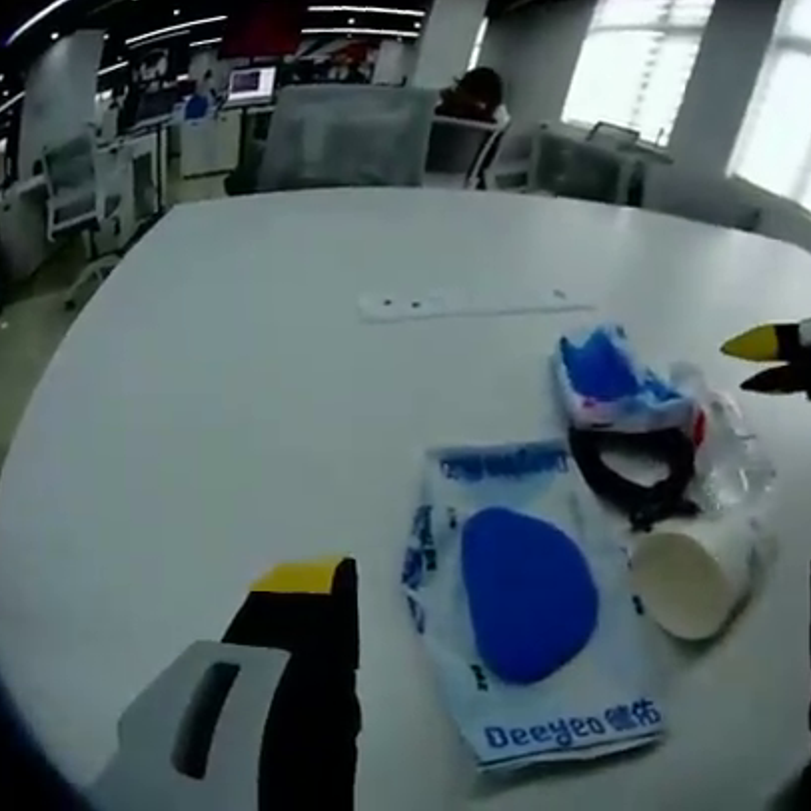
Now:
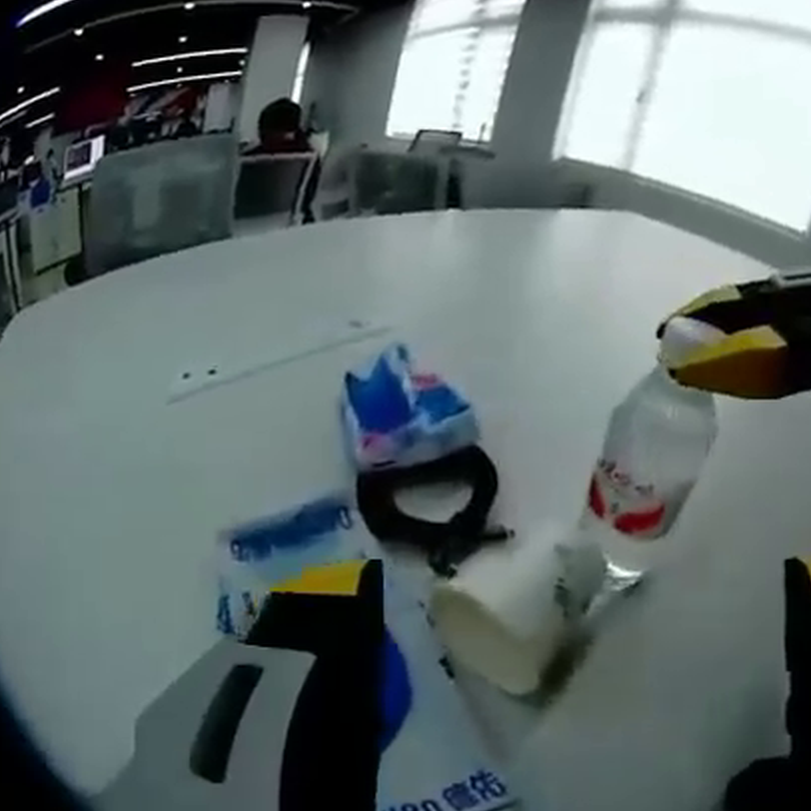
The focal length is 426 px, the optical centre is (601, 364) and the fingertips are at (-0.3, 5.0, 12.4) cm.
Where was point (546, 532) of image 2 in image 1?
[740, 509]
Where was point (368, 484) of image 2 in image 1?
[579, 440]
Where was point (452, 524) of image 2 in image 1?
[653, 489]
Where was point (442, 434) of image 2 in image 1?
[661, 412]
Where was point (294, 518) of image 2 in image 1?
[515, 452]
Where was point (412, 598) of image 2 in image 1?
[614, 543]
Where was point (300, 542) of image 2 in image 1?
[514, 475]
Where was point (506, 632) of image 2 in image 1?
[719, 577]
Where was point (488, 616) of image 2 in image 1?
[706, 562]
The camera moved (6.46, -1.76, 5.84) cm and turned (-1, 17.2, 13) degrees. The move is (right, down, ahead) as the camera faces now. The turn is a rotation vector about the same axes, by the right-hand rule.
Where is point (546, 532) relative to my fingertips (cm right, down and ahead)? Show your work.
Same point in image 1: (740, 509)
Lens distortion: too large to triangulate
Depth ≈ 22.7 cm
Right of the camera ≈ -3.2 cm
Down from the camera ≈ 9.5 cm
From the fingertips = (right, down, depth) − fingertips = (-3.2, 9.5, 22.7) − (-0.3, 5.0, 12.4) = (-2.9, 4.5, 10.3) cm
Between the fingers? no
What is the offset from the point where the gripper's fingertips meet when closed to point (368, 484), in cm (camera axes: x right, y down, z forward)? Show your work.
Same point in image 1: (579, 440)
Lens distortion: too large to triangulate
Depth ≈ 25.9 cm
Right of the camera ≈ -16.5 cm
Down from the camera ≈ 8.4 cm
From the fingertips = (right, down, depth) − fingertips = (-16.5, 8.4, 25.9) − (-0.3, 5.0, 12.4) = (-16.2, 3.4, 13.5) cm
Between the fingers? no
